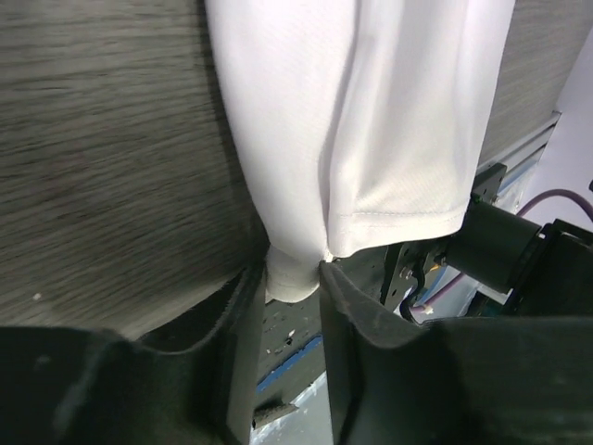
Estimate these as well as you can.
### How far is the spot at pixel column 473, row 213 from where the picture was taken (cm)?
I'd estimate 29.2cm.

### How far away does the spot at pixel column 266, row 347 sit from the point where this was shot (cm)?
Depth: 19.3cm.

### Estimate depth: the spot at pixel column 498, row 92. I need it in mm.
About 274mm from the camera.

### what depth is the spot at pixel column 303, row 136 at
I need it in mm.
Looks like 124mm.

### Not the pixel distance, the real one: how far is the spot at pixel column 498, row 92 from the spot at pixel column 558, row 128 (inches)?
About 11.5in apart.

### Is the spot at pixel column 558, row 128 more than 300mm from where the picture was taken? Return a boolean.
true

